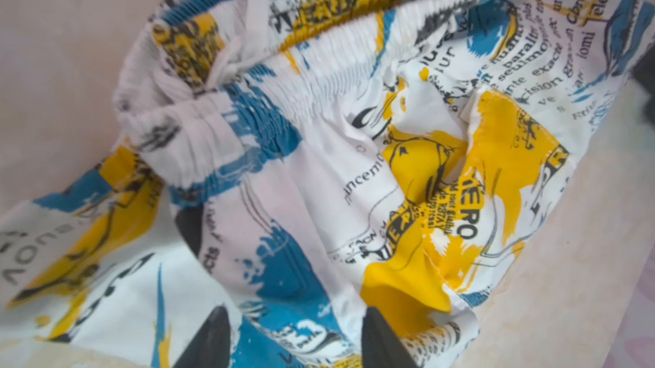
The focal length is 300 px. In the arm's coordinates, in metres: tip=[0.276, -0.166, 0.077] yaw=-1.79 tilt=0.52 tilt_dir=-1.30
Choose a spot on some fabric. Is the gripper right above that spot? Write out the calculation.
Fabric: at (363, 167)
Where the gripper would land: (230, 229)
Gap right in the picture ~ 0.044 m
Gap up in the picture ~ 0.036 m
Picture right, in the arm's axes = (cos(yaw), sin(yaw)) = (cos(-1.79), sin(-1.79)) = (-0.217, -0.976)
Picture up, in the arm's axes = (-sin(yaw), cos(yaw)) = (0.976, -0.217)
Move = gap right * picture right + gap up * picture up = 0.044 * (-0.217, -0.976) + 0.036 * (0.976, -0.217) = (0.026, -0.051) m
Goal = tip + move = (0.276, -0.166) + (0.026, -0.051) = (0.302, -0.217) m
Distance to move = sqrt(0.026**2 + (-0.051)**2) = 0.057 m
Lined up (within 0.02 m)? 0.057 >= 0.02, so no
